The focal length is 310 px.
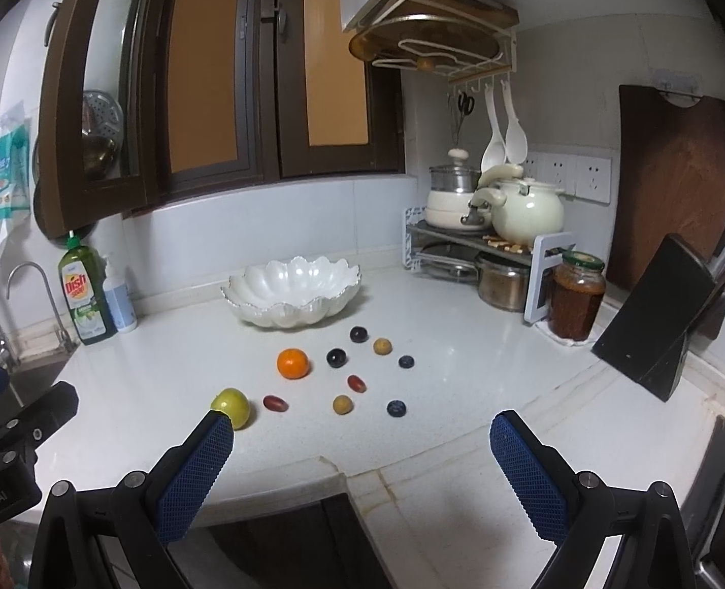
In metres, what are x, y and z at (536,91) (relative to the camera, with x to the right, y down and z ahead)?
(0.395, -0.476, 0.527)

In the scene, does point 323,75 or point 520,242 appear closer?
point 520,242

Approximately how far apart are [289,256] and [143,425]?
0.54 metres

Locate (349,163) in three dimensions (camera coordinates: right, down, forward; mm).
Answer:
(-35, -362, 809)

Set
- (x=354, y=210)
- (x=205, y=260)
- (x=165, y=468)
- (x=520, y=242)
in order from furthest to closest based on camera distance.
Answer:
(x=354, y=210), (x=205, y=260), (x=520, y=242), (x=165, y=468)

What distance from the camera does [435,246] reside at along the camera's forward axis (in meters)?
0.85

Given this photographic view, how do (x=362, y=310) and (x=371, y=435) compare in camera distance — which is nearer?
(x=371, y=435)

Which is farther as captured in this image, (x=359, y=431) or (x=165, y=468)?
(x=359, y=431)

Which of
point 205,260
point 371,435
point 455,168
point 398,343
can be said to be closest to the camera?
point 371,435

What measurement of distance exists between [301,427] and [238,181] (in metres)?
0.69

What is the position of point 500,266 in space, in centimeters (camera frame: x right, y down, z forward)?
(26.4, -5.6, 56.0)

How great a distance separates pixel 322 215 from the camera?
0.77 metres

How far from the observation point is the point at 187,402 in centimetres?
37.0

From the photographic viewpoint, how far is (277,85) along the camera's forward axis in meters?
0.66

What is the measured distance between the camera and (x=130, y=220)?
0.58 meters

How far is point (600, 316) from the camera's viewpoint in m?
0.50

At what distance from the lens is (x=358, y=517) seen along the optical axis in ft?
0.75

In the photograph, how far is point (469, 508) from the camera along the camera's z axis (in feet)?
0.73

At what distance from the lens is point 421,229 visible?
732mm

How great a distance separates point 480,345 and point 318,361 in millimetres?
262

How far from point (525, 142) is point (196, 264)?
30.93 inches

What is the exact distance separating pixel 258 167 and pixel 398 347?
628 mm

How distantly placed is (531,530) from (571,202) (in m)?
0.61
